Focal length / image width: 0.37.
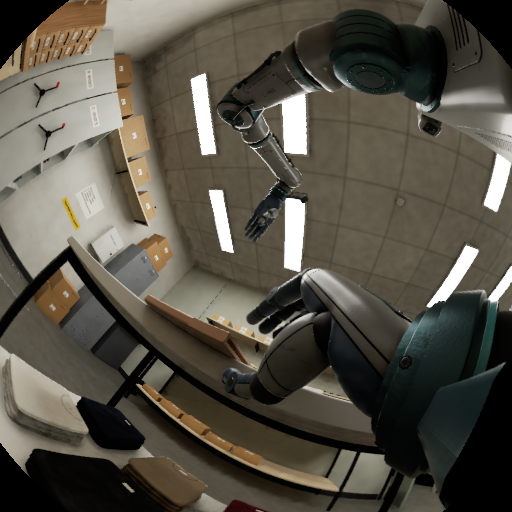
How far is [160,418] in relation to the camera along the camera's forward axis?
1.720 m

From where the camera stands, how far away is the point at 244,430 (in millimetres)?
1757

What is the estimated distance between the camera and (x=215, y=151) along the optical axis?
7.310 feet

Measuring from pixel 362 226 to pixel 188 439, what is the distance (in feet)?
11.505

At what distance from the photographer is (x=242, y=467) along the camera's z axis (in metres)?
1.318

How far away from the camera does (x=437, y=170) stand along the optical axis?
3.734 feet

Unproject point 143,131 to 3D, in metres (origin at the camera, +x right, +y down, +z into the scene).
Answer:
(-1.591, -1.760, 1.965)

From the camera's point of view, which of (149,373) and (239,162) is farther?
(149,373)

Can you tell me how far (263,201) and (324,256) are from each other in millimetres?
2100

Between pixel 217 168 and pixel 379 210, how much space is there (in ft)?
7.021

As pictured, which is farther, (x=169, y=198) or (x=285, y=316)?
(x=169, y=198)

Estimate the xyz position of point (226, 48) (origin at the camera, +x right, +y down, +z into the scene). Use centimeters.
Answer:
(-34.0, -239.2, 123.6)

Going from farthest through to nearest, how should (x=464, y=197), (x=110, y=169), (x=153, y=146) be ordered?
1. (x=153, y=146)
2. (x=110, y=169)
3. (x=464, y=197)

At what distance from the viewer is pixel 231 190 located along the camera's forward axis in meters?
2.572

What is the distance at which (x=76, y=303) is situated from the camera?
1.762 meters

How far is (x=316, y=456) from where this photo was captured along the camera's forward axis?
135.2cm

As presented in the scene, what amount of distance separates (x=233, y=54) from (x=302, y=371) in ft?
8.655

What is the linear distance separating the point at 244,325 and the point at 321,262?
1638 millimetres

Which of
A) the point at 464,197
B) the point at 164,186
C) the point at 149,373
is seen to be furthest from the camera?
the point at 164,186

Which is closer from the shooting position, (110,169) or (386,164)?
(386,164)

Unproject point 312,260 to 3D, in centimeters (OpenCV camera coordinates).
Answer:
(81.1, 6.5, 265.8)

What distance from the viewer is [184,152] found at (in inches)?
98.25

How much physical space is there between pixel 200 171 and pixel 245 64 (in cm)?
167.3
